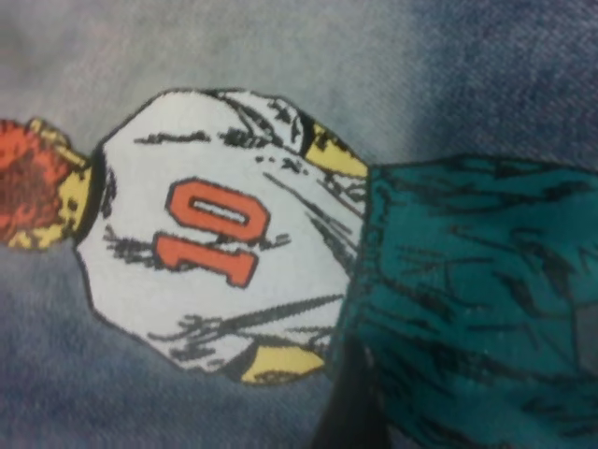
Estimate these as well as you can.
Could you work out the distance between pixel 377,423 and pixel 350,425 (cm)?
Straight line: 0.4 centimeters.
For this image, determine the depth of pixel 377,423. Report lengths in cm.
Somewhere near 9.1 centimeters.
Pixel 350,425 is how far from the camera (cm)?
About 9.0 centimeters from the camera.
